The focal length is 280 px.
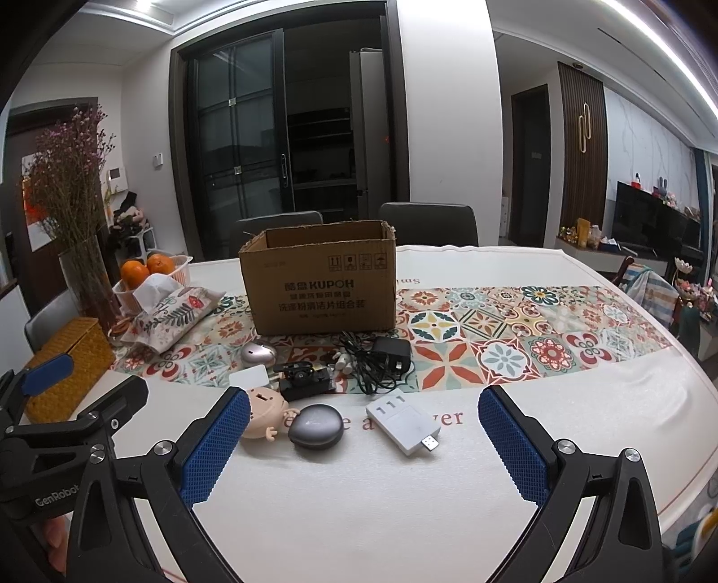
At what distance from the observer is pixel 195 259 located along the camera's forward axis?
1743 mm

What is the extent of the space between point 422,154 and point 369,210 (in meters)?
0.548

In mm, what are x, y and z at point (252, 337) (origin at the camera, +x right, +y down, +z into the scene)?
(-189, 49, 445)

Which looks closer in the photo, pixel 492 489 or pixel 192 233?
pixel 492 489

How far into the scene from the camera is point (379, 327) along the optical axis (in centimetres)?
43.6

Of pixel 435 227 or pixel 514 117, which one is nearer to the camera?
pixel 435 227

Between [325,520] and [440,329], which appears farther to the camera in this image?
[440,329]

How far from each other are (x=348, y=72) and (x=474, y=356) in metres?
1.966

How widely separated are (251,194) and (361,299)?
159.4 cm

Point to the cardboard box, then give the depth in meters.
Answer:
[321,287], 0.396 meters

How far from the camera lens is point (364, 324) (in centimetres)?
43.2

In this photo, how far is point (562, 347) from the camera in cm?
36.4

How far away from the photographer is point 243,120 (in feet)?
4.431

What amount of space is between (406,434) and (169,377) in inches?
14.41

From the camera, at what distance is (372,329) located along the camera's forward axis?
1.436 feet

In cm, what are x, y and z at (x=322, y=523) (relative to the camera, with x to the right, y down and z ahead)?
(-3.6, 19.0, 19.0)

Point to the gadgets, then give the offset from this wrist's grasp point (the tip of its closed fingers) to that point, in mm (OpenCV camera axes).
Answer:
(314, 431), offset (-49, 85, 125)

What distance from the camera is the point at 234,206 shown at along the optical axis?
164.7cm

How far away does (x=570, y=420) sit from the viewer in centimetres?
24.8
